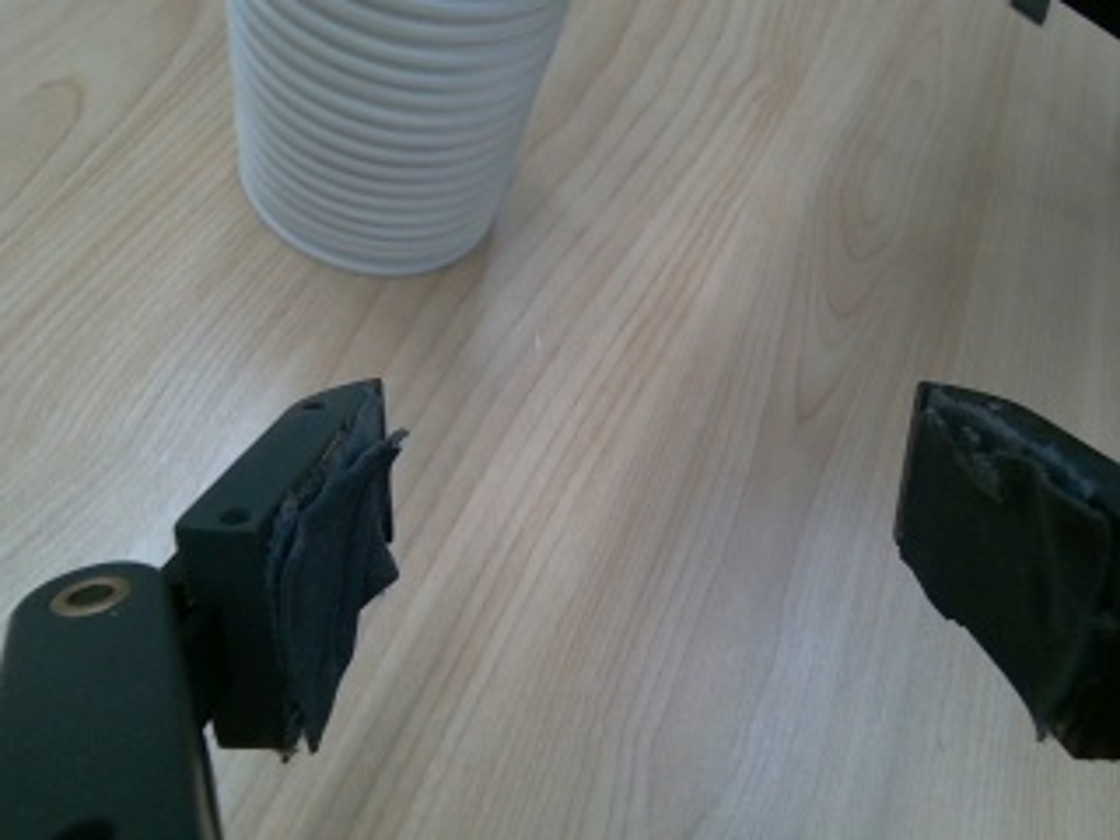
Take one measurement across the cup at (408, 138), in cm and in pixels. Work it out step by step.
True size ~ 6.7 cm
Edge pixels: (239, 138), (519, 138)
Size in the image = 519 - 239 = 280 px
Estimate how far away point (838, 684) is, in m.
0.195
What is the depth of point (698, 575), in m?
0.195
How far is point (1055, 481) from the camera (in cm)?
7.7
